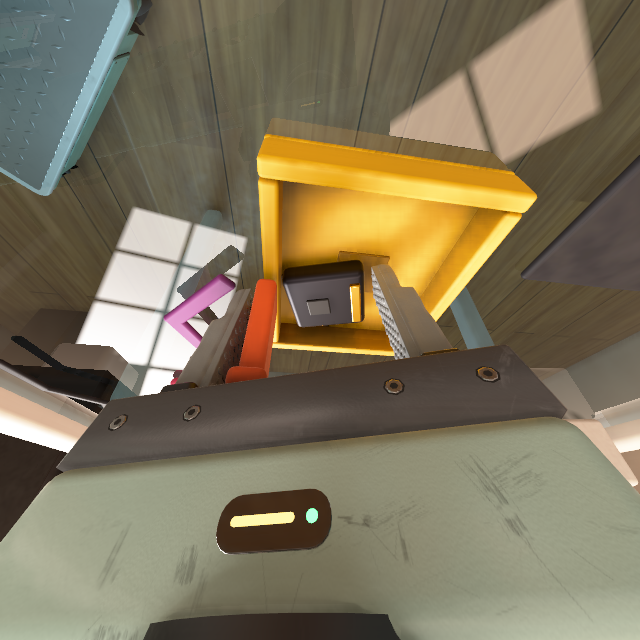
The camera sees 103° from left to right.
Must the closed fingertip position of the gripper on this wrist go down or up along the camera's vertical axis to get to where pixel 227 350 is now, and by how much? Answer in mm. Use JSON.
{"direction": "down", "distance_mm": 30}

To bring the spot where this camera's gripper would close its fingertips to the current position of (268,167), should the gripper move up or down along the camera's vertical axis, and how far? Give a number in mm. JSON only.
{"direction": "up", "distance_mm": 38}

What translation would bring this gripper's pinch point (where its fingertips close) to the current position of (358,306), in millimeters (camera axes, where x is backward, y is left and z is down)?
(-5, -28, 9)

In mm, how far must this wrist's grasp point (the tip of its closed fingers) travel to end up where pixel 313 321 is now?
28

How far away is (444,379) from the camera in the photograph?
58mm

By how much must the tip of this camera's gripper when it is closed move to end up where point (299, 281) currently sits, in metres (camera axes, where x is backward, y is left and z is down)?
(0.007, 0.008, -0.005)

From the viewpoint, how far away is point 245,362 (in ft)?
0.317

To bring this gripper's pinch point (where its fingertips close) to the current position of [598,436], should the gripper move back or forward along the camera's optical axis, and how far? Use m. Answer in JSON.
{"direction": "forward", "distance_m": 0.232}

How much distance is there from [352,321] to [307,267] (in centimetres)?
4.8

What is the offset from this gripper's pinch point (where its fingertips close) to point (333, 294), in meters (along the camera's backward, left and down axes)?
(0.000, -0.012, 0.002)

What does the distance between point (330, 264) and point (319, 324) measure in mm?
47

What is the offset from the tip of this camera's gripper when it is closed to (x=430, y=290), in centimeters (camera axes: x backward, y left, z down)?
(-0.9, -7.4, -0.2)

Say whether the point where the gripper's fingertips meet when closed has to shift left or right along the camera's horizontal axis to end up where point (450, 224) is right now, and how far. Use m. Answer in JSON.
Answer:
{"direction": "right", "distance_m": 0.071}

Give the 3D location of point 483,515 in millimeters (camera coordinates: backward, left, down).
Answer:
(-37, -24, 29)

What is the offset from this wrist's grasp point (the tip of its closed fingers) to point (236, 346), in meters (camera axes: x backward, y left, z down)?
(0.034, 0.035, 0.029)

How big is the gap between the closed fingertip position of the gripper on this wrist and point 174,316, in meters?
0.097

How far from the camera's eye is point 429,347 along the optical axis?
3.27 inches

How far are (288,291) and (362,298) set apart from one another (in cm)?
4.5

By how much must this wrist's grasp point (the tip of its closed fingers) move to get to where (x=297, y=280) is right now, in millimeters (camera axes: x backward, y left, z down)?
(7, 9, -6)

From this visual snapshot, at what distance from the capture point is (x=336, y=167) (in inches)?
3.61
